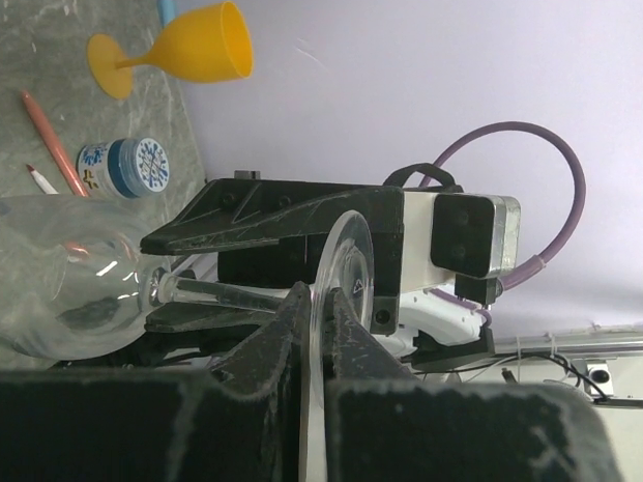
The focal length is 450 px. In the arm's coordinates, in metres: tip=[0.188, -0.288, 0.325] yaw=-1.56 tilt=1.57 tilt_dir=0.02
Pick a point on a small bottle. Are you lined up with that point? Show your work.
Small bottle: at (123, 167)
Where the gripper would land if it went straight down: left of the image
Error right in the image ≈ 0.121 m
Error up in the image ≈ 0.258 m
Image right, in the arm's axes = (cos(yaw), sin(yaw)) = (cos(-1.56), sin(-1.56)) = (0.011, -1.000)
Image up, in the arm's axes = (-sin(yaw), cos(yaw)) = (1.000, 0.011)
Move = error right × image right + error up × image up = 0.121 × (0.011, -1.000) + 0.258 × (1.000, 0.011) = (0.259, -0.118) m
Goal = tip + move = (0.188, -0.288) + (0.259, -0.118) = (0.447, -0.406) m
Length of the move = √(0.259² + (-0.118)²) = 0.285 m
Lined up (within 0.02 m)? 0.285 ≥ 0.02, so no
